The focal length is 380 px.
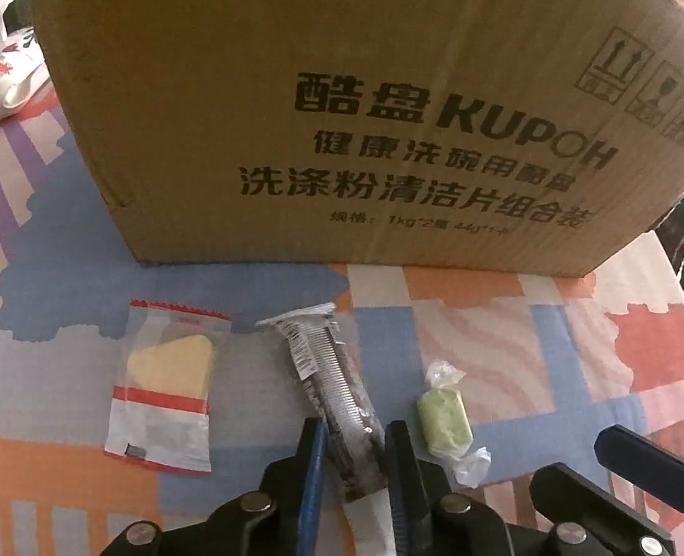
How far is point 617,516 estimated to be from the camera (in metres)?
0.068

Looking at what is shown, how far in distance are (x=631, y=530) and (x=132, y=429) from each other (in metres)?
0.163

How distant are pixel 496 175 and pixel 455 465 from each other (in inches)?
4.07

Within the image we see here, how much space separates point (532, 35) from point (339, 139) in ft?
0.193

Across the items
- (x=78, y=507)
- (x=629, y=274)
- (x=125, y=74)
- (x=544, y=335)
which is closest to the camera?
(x=125, y=74)

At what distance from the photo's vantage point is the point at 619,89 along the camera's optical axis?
0.077 meters

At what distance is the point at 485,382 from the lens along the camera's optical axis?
14.6 centimetres

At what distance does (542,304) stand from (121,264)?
0.660 ft

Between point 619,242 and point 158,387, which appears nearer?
point 158,387

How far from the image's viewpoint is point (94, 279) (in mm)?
146

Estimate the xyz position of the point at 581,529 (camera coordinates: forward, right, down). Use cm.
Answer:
(5.6, 5.1, 5.1)

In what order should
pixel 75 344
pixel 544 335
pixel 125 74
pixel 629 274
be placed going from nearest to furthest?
pixel 125 74 < pixel 75 344 < pixel 544 335 < pixel 629 274

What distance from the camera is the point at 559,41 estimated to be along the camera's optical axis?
0.224 feet

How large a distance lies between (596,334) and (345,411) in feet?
0.474

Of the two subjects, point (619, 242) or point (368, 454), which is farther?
point (619, 242)

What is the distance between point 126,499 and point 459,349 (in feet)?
0.474

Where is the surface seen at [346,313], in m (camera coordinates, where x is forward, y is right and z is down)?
(0.154, 0.002, 0.014)

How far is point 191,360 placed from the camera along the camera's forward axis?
0.128 meters

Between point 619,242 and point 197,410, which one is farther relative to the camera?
point 619,242

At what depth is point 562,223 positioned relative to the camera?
0.450ft

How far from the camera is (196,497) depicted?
10.8 cm

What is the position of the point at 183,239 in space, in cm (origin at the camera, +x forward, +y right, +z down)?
(13.8, -6.0, -1.6)

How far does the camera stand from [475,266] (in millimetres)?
170
